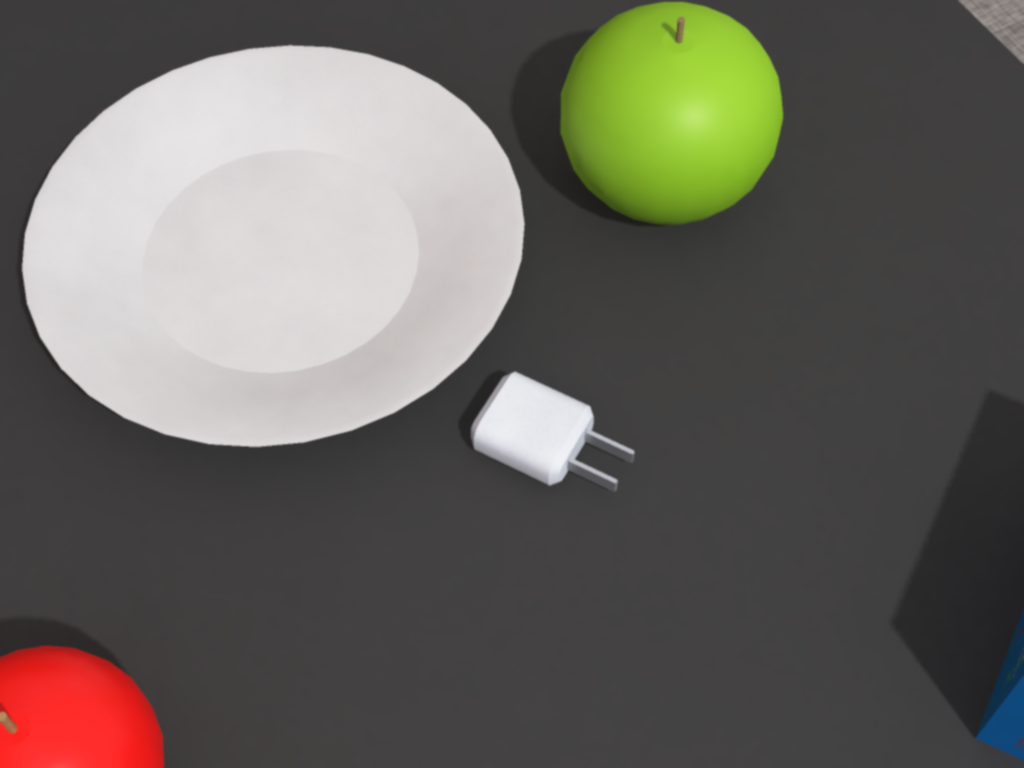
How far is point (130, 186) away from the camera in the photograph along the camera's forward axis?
1.904ft

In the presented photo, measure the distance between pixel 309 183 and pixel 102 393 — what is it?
12.3 centimetres

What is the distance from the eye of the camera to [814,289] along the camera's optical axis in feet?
1.851

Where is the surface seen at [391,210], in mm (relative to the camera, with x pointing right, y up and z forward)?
(-46, 66, 581)

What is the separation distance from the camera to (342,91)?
59.9cm

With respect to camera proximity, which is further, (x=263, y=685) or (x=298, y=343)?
(x=298, y=343)

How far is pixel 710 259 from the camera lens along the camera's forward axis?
1.877ft

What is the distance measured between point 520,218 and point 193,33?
0.590ft

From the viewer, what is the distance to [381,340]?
0.547 metres

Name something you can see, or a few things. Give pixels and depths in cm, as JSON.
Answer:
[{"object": "plate", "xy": [273, 246], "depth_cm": 57.2}]

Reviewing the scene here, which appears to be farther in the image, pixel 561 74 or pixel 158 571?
pixel 561 74

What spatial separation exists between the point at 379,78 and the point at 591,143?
106 millimetres

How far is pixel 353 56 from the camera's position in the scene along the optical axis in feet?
1.969

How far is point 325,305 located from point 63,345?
0.094m

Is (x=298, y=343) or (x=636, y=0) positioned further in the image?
(x=636, y=0)

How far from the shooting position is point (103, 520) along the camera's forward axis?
1.696 feet

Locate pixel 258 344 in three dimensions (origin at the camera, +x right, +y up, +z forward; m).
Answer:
(-0.092, 0.014, 0.549)

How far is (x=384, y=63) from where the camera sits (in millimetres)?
598
